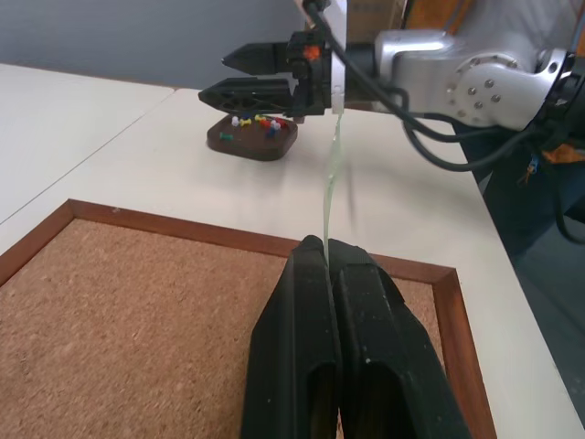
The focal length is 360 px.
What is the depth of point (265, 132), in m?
0.407
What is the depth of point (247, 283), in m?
0.226
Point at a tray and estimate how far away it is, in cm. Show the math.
Pixel: (253, 135)
Opposite edges: (209, 129), (293, 143)
Span in pixels = √((293 - 209)² + (143 - 129)²) = 85 px
Actual span ≈ 9.6 cm
Distance from the camera = focal length · actual span / span in pixels = 360 · 9.6 / 85 = 40.7 cm
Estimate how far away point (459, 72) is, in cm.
24.0
